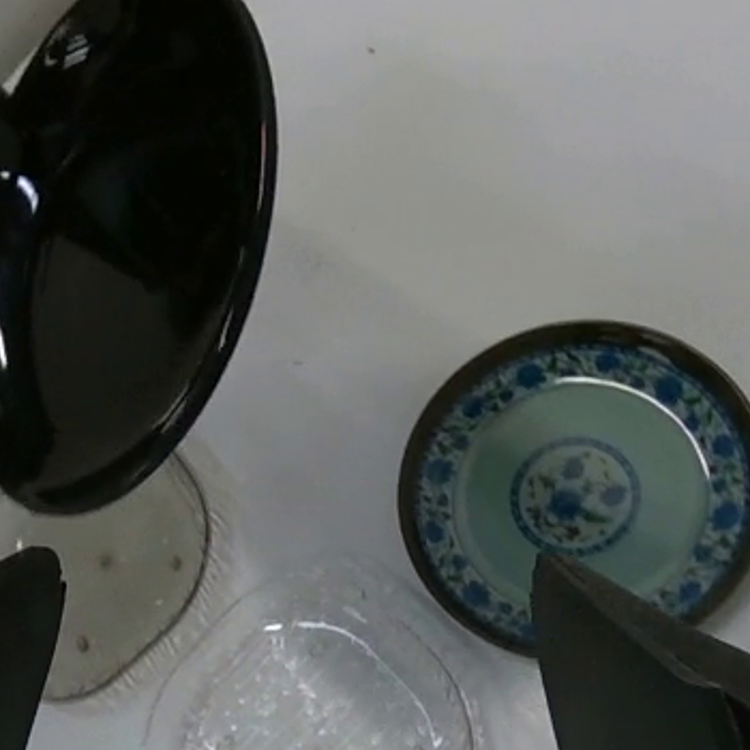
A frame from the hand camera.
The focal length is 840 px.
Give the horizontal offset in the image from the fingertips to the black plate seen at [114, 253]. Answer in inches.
2.3 in to the left
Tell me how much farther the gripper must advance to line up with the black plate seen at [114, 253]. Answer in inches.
about 5.0 in
